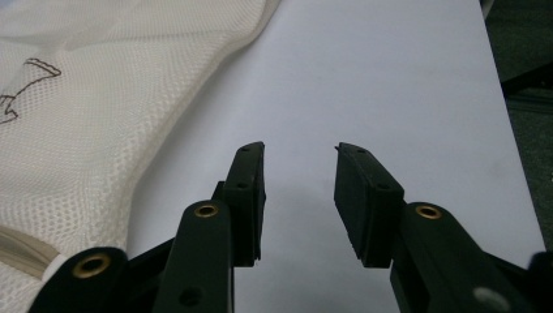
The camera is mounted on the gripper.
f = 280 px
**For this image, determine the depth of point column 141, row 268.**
~62 millimetres.

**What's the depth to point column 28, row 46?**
~295 millimetres.

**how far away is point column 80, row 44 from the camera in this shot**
~283 millimetres.

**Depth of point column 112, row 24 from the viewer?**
~329 millimetres.

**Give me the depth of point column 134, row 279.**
~61 millimetres.

